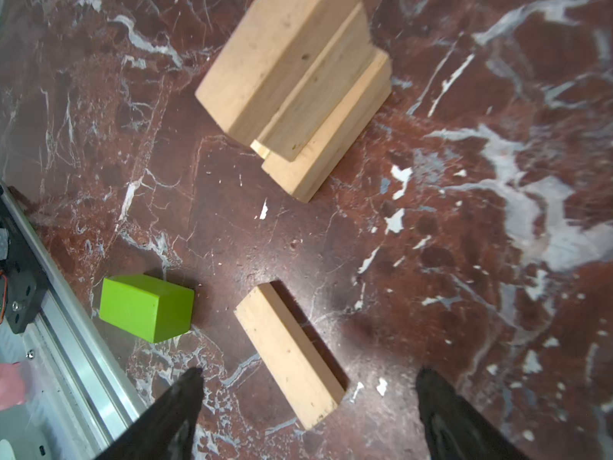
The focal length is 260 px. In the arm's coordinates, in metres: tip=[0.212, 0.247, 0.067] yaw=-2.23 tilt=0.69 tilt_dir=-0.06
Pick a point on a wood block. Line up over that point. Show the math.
Wood block: pixel (312, 390)
Going straight down, the gripper lands at: (346, 334)
Error right in the image ≈ -0.015 m
Error up in the image ≈ -0.026 m
Image right, in the arm's axes = (cos(yaw), sin(yaw)) = (cos(-2.23), sin(-2.23)) = (-0.612, -0.790)
Image up, in the arm's axes = (-sin(yaw), cos(yaw)) = (0.790, -0.612)
Move = error right × image right + error up × image up = -0.015 × (-0.612, -0.790) + (-0.026) × (0.790, -0.612) = (-0.011, 0.028) m
New position = tip + move = (0.212, 0.247) + (-0.011, 0.028) = (0.201, 0.275) m
Length of the move = √((-0.011)² + 0.028²) = 0.030 m
Lined up to begin with (within 0.02 m)? 0.030 ≥ 0.02, so no
